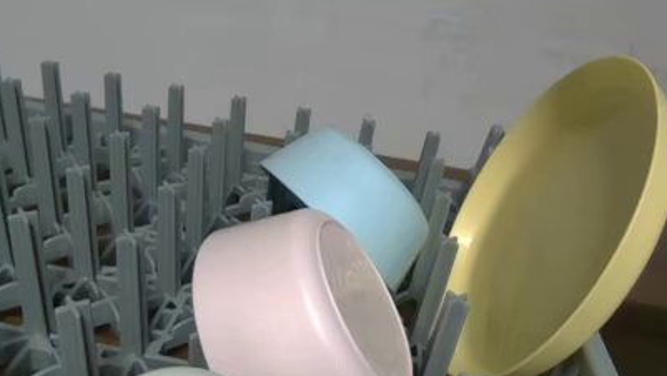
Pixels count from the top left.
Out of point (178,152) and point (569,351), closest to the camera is point (569,351).
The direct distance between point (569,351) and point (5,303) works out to 30.2 cm.
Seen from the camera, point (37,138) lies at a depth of 35.7 cm.
